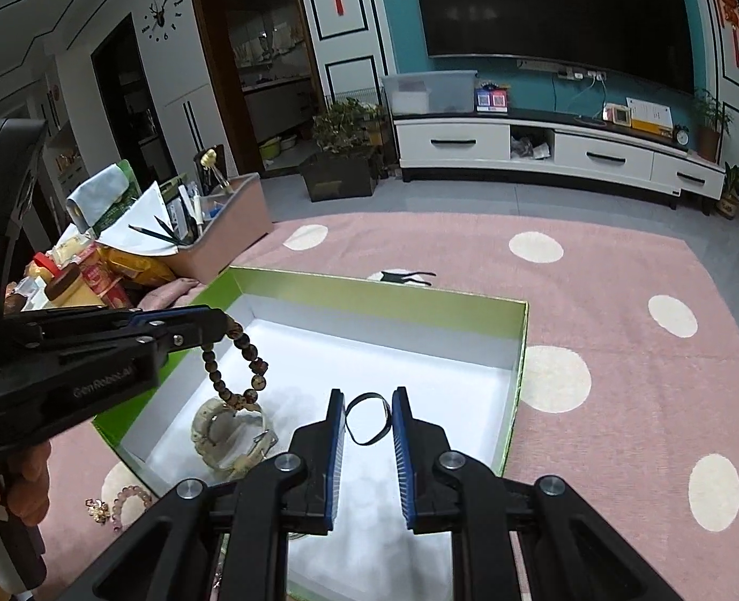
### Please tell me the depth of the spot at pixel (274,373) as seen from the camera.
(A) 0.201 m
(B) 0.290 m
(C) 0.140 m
(B)

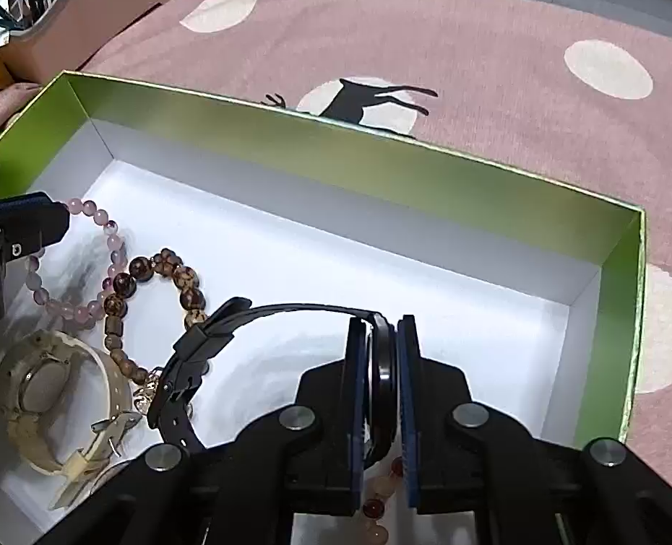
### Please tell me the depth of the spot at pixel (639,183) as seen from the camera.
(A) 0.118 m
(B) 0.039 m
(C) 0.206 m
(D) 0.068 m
(C)

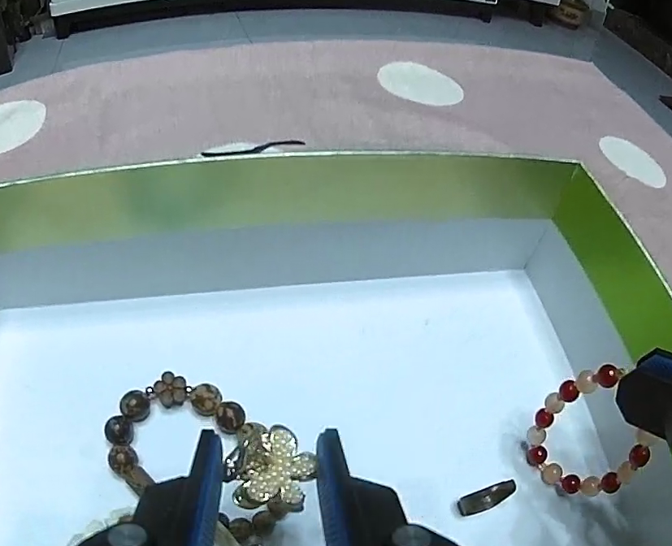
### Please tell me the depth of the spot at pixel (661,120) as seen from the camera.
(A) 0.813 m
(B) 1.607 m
(B)

